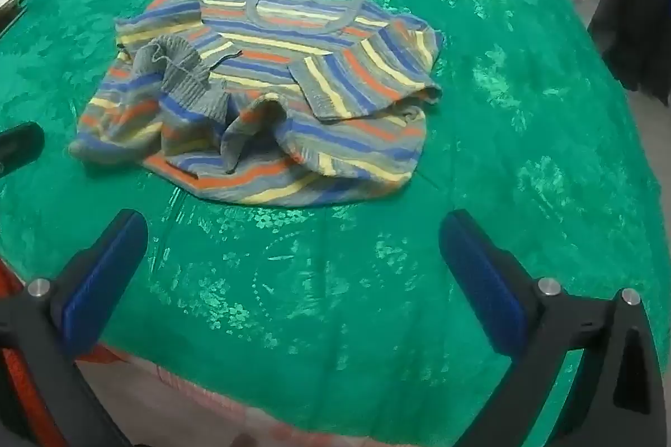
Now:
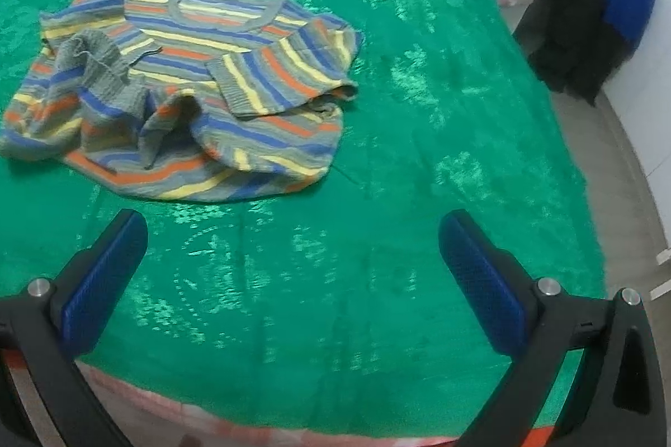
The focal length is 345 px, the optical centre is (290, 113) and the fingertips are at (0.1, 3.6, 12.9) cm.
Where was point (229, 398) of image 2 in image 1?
[294, 403]
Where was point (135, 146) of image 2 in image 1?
[216, 150]
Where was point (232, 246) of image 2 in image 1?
[313, 252]
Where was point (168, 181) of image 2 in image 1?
[250, 185]
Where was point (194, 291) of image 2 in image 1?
[271, 296]
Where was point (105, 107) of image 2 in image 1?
[186, 111]
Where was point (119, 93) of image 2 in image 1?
[201, 97]
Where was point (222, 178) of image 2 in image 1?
[306, 183]
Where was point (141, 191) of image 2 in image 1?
[223, 196]
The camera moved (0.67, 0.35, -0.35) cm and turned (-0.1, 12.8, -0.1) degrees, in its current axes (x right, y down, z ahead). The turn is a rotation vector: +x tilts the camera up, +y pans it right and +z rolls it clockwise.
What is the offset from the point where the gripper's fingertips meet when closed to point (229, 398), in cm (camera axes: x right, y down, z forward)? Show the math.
Match in image 1: (294, 403)
Lens distortion: too large to triangulate
Estimated depth ≈ 18.6 cm
Right of the camera ≈ -4.5 cm
Down from the camera ≈ 20.9 cm
From the fingertips = (right, down, depth) − fingertips = (-4.5, 20.9, 18.6) − (0.1, 3.6, 12.9) = (-4.6, 17.3, 5.7) cm
Is that point where the fingertips would close? no
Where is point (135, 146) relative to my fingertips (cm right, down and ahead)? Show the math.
Match in image 1: (216, 150)
Lens distortion: small
With the camera's turn undone = (216, 150) rotated by (0.1, -12.8, 0.1) degrees = (130, 152)
Shift in y = 152 − 146 = 6 px, too small to triangulate
Estimated depth ≈ 29.0 cm
Right of the camera ≈ -14.1 cm
Down from the camera ≈ 3.0 cm
From the fingertips = (right, down, depth) − fingertips = (-14.1, 3.0, 29.0) − (0.1, 3.6, 12.9) = (-14.2, -0.6, 16.1) cm
Is that point where the fingertips would close? no
